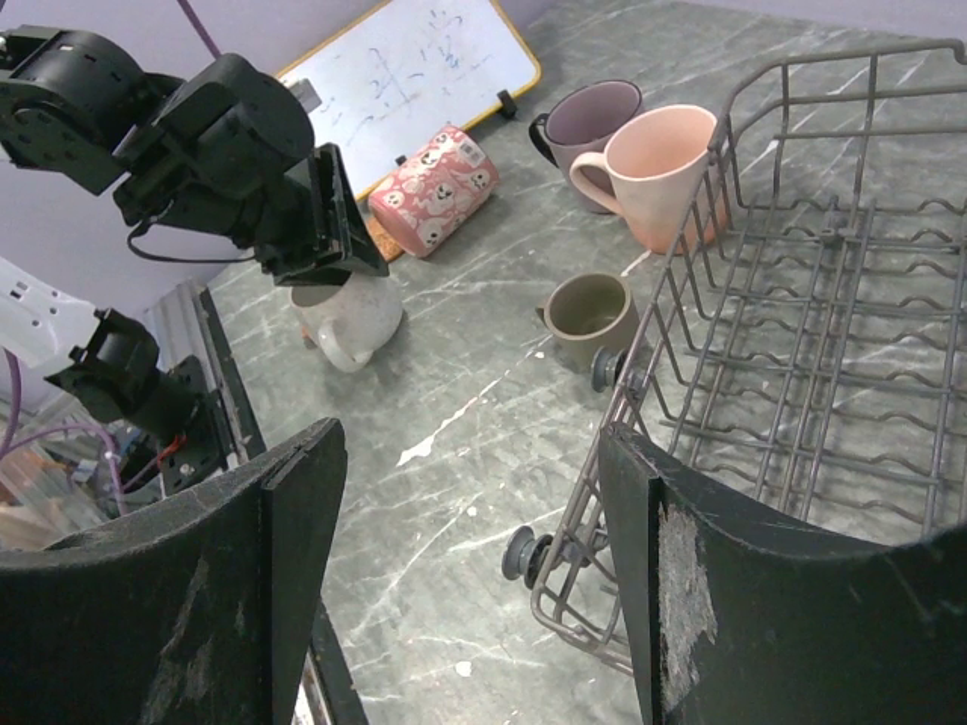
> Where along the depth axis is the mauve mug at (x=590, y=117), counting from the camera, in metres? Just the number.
0.563
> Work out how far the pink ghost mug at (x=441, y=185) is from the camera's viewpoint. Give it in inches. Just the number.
23.4
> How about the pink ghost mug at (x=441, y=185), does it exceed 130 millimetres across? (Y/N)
N
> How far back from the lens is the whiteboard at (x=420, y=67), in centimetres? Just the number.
74.2
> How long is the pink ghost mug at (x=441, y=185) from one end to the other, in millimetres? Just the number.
126
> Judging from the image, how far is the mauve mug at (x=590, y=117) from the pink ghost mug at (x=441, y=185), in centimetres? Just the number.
15.7
